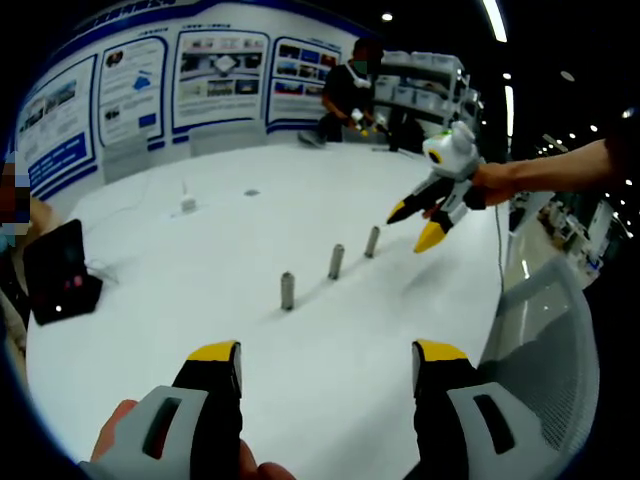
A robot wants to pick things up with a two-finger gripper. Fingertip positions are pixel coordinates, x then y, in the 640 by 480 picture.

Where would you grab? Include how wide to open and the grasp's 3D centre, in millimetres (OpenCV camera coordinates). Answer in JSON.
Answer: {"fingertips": [[272, 293], [302, 293]], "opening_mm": 35, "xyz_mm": [-43, 58, 247]}

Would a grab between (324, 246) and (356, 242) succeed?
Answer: No

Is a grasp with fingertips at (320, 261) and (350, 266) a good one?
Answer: Yes

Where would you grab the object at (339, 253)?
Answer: [[317, 267], [352, 260]]

